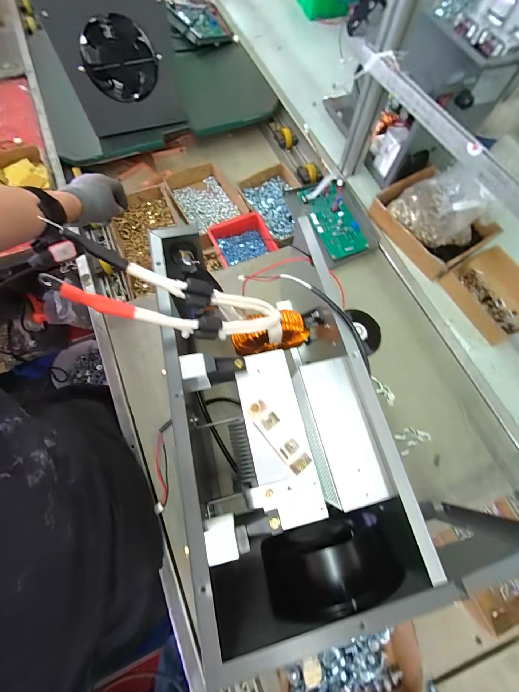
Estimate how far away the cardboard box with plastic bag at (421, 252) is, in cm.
58.9
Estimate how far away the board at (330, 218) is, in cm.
64.9
